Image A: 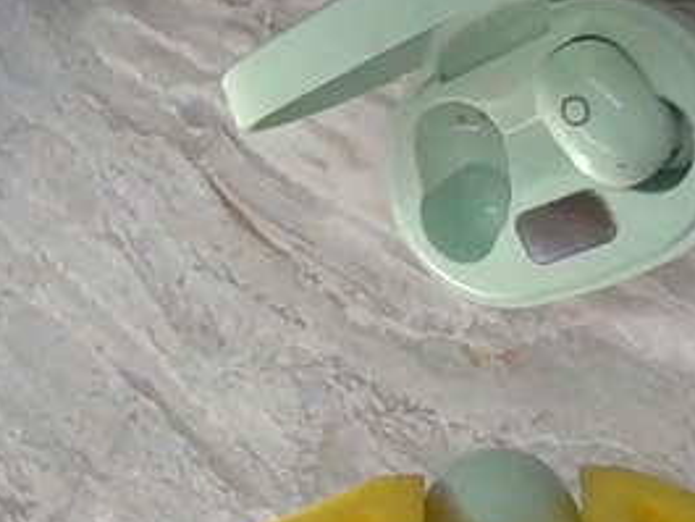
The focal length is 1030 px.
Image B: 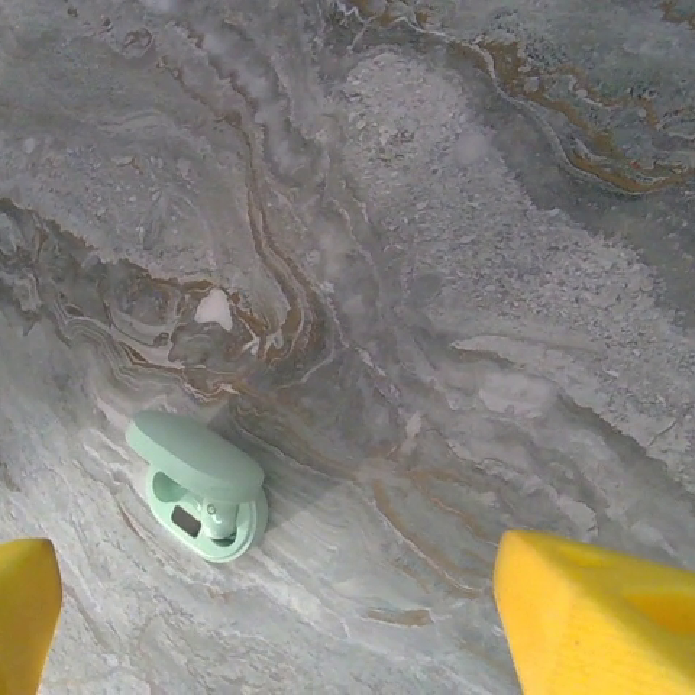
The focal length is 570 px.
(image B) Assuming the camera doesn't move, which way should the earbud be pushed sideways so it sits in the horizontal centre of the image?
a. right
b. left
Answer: a. right
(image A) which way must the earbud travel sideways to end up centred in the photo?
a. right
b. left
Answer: b. left
